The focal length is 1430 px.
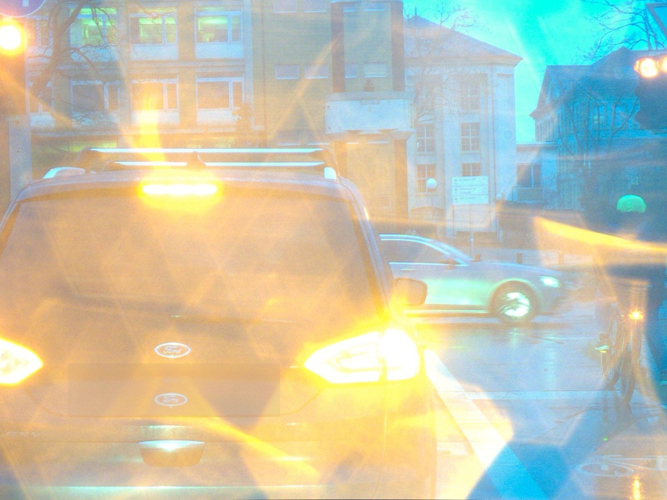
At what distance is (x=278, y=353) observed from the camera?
15.5ft

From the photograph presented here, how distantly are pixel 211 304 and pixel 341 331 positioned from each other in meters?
0.45

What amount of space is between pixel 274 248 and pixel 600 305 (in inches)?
325

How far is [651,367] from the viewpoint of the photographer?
12.4m

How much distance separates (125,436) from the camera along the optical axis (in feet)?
15.4

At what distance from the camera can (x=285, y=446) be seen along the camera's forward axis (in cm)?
476

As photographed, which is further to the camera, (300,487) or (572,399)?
(572,399)

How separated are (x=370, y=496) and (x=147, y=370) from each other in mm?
844

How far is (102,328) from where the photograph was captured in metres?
4.81

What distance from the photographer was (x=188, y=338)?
15.6 ft

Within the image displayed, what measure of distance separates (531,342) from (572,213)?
119cm

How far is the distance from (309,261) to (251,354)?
362 millimetres

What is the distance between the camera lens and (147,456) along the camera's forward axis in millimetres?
4690

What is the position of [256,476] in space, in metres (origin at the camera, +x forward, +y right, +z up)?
(4.70, -0.25, -0.74)

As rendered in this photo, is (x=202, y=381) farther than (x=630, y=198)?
No

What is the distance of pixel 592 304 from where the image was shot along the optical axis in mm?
12539

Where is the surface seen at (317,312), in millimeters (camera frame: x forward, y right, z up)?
(4754, -54, -207)

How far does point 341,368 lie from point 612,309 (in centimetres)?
799

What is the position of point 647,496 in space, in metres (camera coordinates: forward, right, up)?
(11.94, 2.63, -2.05)

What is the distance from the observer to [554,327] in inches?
493

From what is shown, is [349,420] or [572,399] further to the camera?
[572,399]
